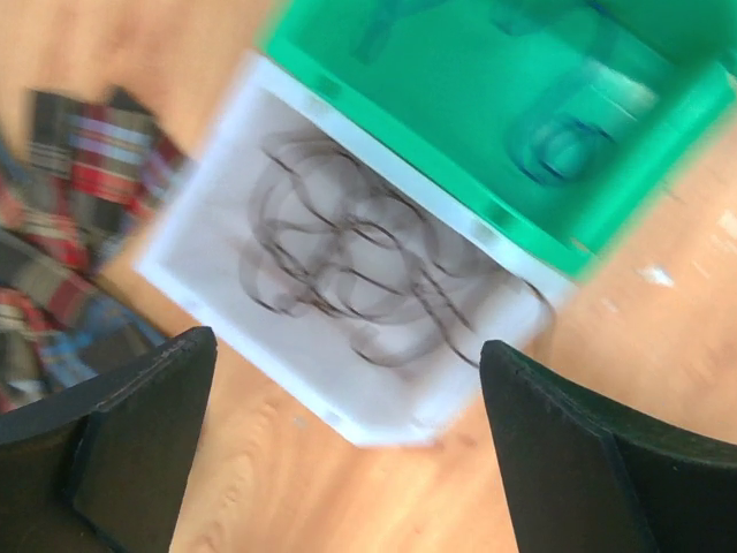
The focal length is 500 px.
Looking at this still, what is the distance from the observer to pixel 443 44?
0.264m

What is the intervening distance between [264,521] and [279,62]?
0.308m

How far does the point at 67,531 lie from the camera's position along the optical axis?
72 mm

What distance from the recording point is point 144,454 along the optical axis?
9.9 cm

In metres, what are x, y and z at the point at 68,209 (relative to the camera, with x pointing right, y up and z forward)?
(-0.194, 0.043, 0.311)

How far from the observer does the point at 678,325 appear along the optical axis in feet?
0.904

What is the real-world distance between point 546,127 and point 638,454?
0.226m

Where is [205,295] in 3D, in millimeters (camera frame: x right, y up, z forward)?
(-81, -9, 244)

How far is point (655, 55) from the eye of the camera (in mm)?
248

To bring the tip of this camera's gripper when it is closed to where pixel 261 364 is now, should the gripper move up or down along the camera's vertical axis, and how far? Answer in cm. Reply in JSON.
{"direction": "down", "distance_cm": 2.3}

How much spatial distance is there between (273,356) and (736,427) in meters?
0.258

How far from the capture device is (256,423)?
0.339m

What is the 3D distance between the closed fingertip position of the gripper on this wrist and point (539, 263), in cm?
10.3

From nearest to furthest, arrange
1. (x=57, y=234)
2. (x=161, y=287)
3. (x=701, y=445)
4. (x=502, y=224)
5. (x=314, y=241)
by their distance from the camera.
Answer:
(x=701, y=445) → (x=502, y=224) → (x=161, y=287) → (x=314, y=241) → (x=57, y=234)

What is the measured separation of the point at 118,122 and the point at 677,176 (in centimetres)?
31.8

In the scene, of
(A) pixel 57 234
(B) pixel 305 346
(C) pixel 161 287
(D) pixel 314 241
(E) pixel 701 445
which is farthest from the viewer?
(A) pixel 57 234

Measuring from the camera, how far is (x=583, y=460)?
0.278 feet

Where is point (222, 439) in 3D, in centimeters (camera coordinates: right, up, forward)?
(-10.4, -11.6, 34.7)

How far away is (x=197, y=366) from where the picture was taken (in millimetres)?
133

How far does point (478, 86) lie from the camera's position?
0.871 feet

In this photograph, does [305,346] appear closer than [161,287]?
No

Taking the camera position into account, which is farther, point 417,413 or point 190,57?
point 190,57

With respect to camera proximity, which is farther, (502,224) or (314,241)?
(314,241)

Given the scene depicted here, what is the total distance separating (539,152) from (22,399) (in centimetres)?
36.6

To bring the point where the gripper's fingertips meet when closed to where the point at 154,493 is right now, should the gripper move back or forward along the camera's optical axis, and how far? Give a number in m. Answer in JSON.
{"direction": "back", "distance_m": 0.044}

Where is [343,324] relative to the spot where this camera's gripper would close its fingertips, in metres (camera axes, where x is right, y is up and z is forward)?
(-0.008, -0.008, 0.147)

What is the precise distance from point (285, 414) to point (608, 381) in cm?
20.2
